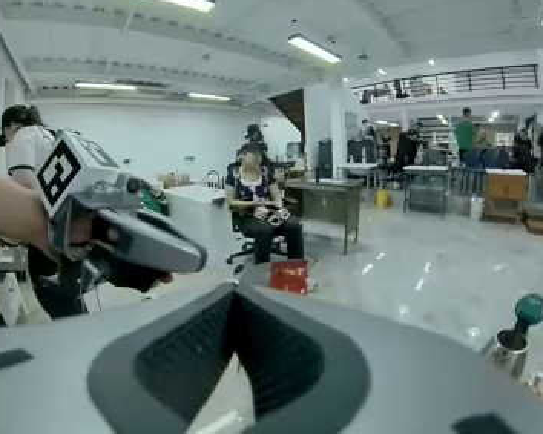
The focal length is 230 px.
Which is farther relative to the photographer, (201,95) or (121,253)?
(201,95)

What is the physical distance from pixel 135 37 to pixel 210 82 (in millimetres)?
2106

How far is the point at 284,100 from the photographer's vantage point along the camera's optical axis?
4978mm

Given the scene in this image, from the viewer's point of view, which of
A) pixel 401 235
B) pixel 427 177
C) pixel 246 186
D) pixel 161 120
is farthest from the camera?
pixel 161 120

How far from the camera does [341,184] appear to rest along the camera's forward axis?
94.02 inches

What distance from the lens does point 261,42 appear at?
9.929 ft

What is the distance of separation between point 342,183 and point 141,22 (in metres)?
3.119

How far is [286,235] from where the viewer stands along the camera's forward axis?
188.8 cm

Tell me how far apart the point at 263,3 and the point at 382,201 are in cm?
378.9

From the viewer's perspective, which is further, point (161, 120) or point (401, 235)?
point (161, 120)

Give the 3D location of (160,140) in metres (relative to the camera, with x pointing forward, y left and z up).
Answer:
(4.574, 2.473, 1.671)

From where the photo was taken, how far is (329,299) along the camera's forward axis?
1.797 meters

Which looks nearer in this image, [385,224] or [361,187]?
[361,187]

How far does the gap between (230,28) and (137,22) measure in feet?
4.206

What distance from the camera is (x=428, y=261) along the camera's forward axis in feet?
7.204

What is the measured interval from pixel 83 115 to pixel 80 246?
5.513m

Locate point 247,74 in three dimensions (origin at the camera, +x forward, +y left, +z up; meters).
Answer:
(4.370, 0.459, 3.064)

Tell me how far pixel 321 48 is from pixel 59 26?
361.3 centimetres

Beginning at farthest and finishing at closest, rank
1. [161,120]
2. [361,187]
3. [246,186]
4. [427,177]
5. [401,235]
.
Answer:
[161,120]
[427,177]
[401,235]
[361,187]
[246,186]

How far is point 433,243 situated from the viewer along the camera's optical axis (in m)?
2.581

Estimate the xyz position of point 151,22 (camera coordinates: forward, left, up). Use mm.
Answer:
(2008, 1463, 2405)

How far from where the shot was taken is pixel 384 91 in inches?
200.78

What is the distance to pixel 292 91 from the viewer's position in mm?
4940
